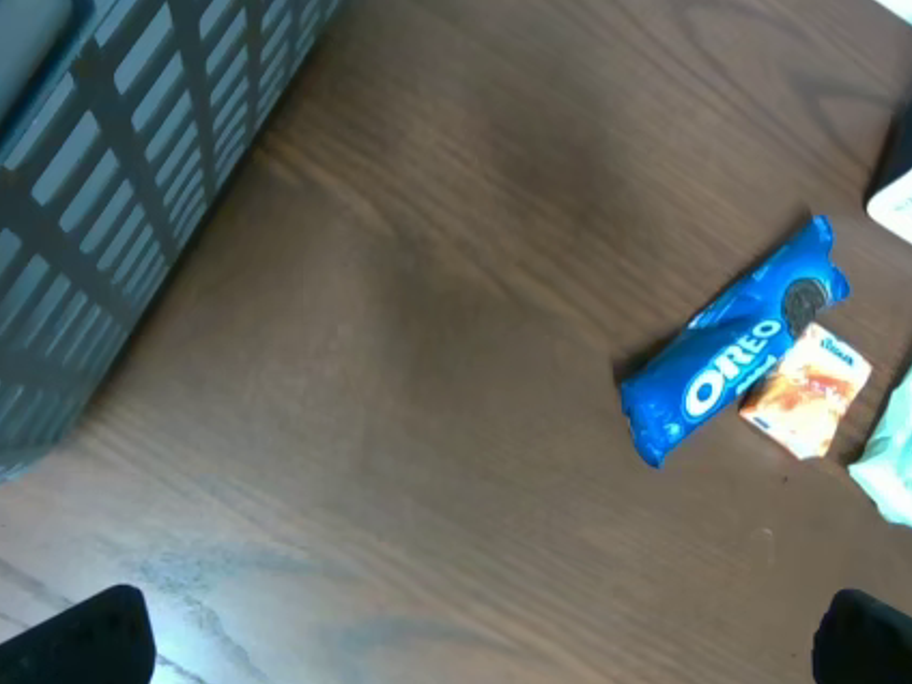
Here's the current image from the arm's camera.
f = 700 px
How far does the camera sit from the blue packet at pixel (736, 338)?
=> 41 cm
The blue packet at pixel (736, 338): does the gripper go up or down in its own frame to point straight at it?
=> down
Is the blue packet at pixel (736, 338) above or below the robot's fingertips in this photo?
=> above
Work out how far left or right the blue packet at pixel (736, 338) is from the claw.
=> right by 15 cm
